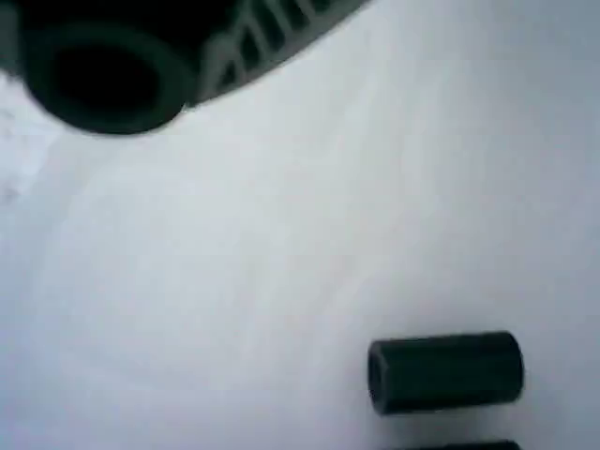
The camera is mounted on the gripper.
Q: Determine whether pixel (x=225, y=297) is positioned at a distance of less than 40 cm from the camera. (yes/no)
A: yes
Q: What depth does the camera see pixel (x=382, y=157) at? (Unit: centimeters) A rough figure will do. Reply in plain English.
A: Depth: 24 cm.
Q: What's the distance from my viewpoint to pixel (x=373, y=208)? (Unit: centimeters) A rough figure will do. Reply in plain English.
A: Approximately 25 cm.
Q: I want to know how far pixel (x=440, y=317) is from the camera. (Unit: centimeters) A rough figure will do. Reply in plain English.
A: 26 cm.
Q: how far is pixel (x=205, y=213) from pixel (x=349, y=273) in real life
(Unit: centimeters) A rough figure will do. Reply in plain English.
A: That's roughly 9 cm.
